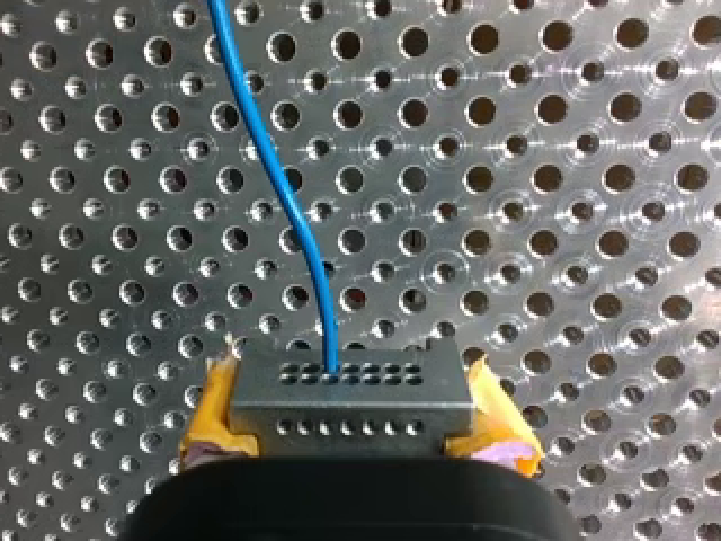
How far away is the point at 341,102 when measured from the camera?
0.211 meters

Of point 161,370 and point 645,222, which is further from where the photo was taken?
point 161,370

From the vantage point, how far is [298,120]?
21.5 centimetres

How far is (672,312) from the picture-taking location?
0.216m

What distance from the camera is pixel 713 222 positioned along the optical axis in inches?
8.06

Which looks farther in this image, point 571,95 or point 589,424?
point 589,424

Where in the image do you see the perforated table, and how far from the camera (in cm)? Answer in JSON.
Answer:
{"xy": [591, 170], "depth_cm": 20.5}

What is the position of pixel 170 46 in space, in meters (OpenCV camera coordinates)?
(-0.061, -0.071, 0.217)

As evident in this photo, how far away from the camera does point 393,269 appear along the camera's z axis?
22.7 cm

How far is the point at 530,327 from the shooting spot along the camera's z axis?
222 mm

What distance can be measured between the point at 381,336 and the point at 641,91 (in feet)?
0.356

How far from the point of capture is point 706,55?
0.193 metres

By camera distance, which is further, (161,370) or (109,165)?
(161,370)

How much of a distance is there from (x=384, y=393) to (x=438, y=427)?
1.1 centimetres

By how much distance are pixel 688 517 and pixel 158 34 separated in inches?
9.27

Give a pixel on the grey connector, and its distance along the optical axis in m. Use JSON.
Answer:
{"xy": [350, 382], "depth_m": 0.123}

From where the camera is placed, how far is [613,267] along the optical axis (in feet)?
0.697

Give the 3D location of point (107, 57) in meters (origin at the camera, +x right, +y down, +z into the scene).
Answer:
(-0.083, -0.070, 0.223)

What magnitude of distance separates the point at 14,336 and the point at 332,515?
0.707ft
